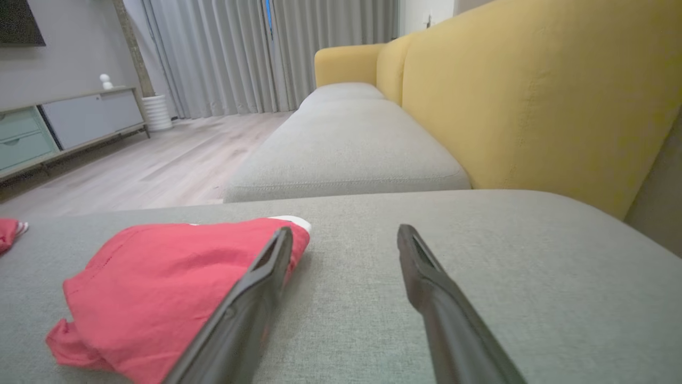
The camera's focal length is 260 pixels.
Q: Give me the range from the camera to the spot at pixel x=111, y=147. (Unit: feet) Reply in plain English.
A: The camera depth at the spot at pixel x=111, y=147 is 7.8 ft.
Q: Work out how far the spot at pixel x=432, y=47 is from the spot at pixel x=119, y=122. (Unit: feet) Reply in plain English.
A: The spot at pixel x=432, y=47 and the spot at pixel x=119, y=122 are 8.6 ft apart.
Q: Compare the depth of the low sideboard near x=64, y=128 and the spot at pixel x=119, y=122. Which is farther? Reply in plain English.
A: Out of the low sideboard near x=64, y=128 and the spot at pixel x=119, y=122, the one further from the camera is the spot at pixel x=119, y=122.
